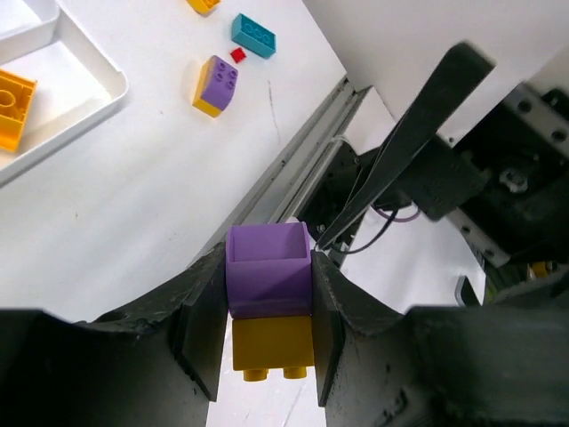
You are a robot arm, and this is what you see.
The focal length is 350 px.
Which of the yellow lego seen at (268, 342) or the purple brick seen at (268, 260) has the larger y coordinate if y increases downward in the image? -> The yellow lego.
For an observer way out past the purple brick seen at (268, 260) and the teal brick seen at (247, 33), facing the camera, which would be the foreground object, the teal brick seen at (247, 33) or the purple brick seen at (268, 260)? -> The teal brick.
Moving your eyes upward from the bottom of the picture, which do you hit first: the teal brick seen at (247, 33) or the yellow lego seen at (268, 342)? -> The yellow lego.
